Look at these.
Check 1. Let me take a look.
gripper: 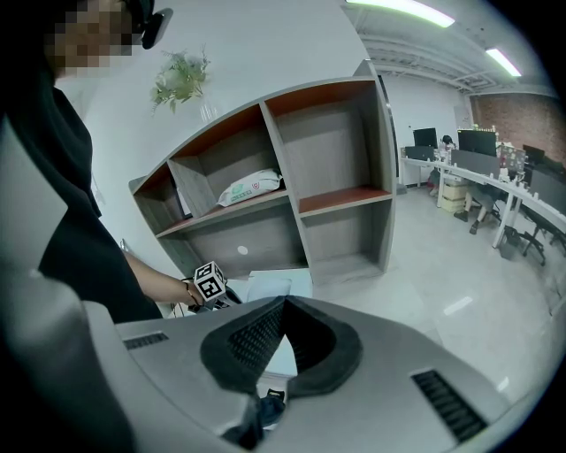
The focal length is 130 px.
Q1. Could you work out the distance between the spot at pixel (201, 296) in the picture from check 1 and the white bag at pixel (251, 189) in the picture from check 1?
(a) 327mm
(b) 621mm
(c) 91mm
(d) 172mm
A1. a

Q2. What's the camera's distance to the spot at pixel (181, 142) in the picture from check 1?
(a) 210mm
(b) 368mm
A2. b

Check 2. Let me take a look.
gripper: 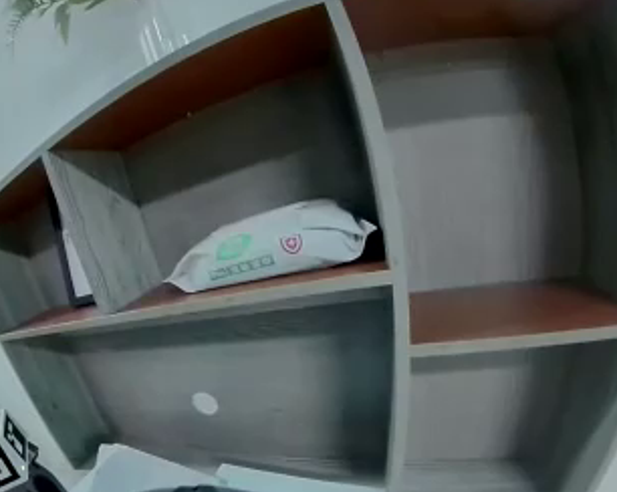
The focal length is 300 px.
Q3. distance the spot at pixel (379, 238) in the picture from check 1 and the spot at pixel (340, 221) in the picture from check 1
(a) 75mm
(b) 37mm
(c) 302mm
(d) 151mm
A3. d

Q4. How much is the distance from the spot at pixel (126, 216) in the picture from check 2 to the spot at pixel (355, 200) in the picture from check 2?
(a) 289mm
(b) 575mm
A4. a

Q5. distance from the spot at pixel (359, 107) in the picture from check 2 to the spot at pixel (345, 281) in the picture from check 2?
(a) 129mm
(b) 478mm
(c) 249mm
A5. a

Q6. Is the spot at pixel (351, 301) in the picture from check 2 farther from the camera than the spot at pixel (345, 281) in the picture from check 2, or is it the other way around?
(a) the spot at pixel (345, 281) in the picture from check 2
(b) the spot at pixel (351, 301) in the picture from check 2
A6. b

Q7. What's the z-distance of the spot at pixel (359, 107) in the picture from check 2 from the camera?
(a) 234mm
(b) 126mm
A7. a

